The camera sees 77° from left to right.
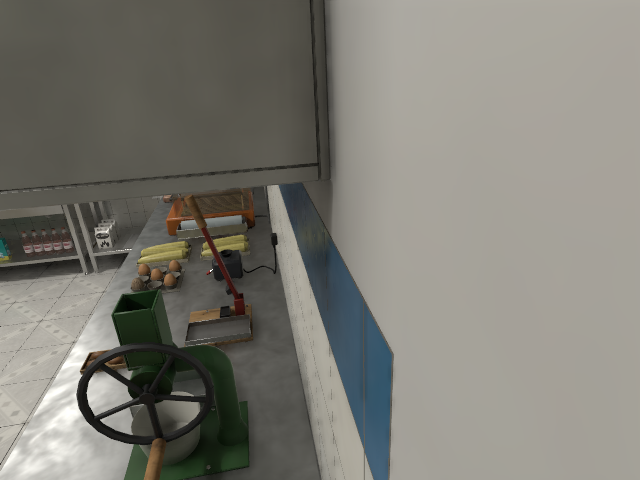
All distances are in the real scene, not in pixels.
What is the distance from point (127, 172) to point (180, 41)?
0.351 feet

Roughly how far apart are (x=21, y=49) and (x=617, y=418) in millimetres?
367

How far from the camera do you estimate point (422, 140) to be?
16.1cm

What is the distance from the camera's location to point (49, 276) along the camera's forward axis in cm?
364.6

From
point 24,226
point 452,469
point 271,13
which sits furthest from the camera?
point 24,226

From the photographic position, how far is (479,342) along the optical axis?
13.5cm

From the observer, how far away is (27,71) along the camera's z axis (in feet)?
0.925

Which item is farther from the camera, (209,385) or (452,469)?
(209,385)

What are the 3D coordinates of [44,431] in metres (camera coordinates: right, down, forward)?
(-0.638, 0.444, 0.940)

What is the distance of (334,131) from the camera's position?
32.1 cm

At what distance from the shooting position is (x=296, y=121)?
1.075 ft

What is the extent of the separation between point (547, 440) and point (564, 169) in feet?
0.230

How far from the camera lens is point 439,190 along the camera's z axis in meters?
0.151

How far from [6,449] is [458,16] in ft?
8.709

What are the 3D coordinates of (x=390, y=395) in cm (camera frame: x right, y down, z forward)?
(4.3, 9.4, 24.6)

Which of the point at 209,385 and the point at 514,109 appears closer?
the point at 514,109

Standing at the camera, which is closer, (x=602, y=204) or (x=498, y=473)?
(x=602, y=204)

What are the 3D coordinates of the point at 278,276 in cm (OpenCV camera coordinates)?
(-16.1, 14.2, 157.4)

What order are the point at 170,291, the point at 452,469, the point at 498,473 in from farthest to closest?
the point at 170,291, the point at 452,469, the point at 498,473

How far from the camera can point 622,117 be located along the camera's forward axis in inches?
2.93

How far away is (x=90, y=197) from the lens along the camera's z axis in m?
0.322

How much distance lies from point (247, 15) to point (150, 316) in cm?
57.6
